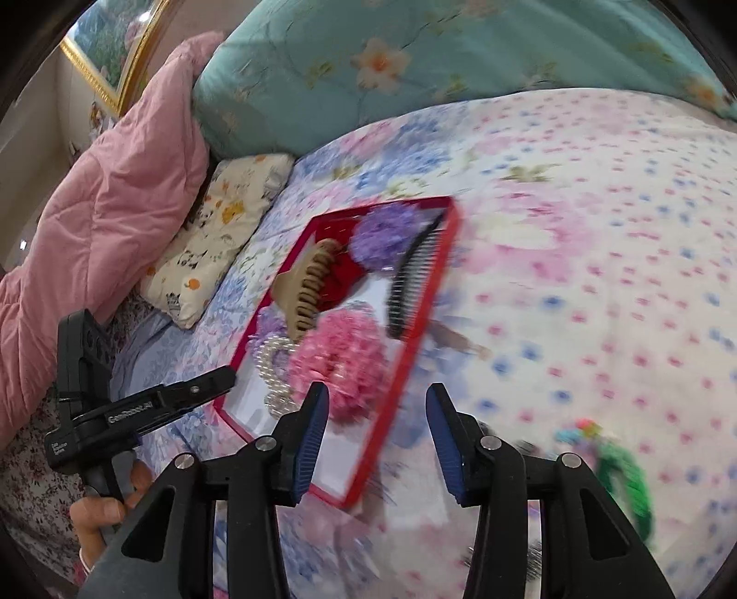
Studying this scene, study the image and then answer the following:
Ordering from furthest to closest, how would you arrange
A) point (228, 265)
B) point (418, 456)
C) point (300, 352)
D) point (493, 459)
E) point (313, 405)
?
point (228, 265) → point (300, 352) → point (418, 456) → point (313, 405) → point (493, 459)

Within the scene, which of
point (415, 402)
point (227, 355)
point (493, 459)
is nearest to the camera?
point (493, 459)

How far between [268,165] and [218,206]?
16.6cm

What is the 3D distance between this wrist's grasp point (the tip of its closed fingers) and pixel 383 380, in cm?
8.1

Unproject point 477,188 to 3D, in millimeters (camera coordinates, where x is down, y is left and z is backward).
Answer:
(-144, -117, -284)

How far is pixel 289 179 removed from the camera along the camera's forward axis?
0.574 meters

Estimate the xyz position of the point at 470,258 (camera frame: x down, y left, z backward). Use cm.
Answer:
(-5.2, -8.6, -24.0)

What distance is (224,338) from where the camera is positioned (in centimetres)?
39.1

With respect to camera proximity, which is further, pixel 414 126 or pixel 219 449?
pixel 414 126

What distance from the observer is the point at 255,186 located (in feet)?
1.766

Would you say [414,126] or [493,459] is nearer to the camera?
[493,459]

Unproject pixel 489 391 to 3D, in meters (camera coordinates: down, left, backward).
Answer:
(0.052, -0.081, -0.182)

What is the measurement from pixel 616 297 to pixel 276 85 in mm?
610

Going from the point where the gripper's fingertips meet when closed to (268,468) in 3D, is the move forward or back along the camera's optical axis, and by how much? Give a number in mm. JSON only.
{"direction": "back", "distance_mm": 59}

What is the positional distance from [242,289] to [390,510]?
0.392 meters

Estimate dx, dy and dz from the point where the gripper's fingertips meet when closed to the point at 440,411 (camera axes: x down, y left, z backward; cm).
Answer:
(-0.1, -2.4, 2.9)

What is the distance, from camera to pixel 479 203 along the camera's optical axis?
271mm

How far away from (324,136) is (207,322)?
427 millimetres

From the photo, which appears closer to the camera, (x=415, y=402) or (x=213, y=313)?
(x=415, y=402)

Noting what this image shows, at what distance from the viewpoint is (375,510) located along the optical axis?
0.567 ft

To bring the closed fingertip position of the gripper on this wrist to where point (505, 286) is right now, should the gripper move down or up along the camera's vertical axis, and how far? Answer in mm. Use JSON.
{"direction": "up", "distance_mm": 60}

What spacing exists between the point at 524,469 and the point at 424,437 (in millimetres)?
133

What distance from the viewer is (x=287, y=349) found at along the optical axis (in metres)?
0.281

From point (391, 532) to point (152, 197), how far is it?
69.8cm

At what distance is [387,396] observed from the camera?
19.3 centimetres

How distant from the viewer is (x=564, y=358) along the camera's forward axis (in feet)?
0.538

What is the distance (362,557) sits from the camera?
0.506ft
